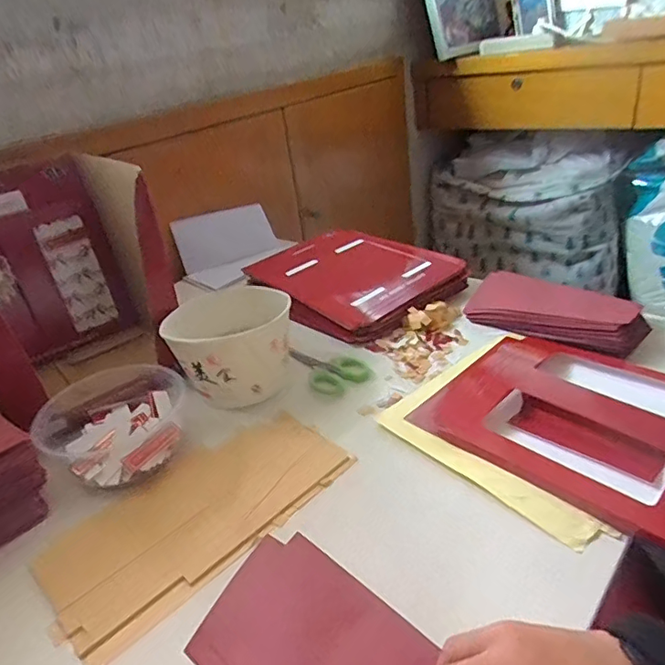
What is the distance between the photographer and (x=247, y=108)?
97.1 cm

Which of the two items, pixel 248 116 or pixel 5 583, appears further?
pixel 248 116

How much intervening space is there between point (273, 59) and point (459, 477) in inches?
36.22

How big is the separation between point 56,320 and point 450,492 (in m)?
0.55

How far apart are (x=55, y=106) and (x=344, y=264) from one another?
1.527 ft

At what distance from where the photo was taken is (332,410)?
559 millimetres

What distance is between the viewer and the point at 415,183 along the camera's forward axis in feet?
4.82

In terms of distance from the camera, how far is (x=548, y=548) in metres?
0.39

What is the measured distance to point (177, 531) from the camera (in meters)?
0.44

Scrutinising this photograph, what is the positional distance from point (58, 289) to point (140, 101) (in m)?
0.34

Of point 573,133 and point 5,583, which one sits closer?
point 5,583

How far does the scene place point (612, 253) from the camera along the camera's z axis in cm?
134.1

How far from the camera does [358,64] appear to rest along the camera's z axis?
4.071 feet

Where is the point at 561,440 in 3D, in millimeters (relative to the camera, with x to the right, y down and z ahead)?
(209, 99, 485)

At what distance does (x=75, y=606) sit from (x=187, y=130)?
76.2 cm

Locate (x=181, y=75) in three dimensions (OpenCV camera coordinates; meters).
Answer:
(-0.253, -0.430, 0.887)

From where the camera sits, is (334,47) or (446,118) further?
(446,118)

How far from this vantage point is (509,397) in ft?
1.66

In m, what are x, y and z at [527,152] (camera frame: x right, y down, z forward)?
(0.504, -0.466, 1.371)

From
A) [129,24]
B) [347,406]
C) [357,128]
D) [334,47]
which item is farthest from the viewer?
[357,128]

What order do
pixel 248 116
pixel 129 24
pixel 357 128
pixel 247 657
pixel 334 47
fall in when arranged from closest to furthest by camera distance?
pixel 247 657
pixel 129 24
pixel 248 116
pixel 334 47
pixel 357 128

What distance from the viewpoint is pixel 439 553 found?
40.7 cm

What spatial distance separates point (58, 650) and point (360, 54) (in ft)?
4.08
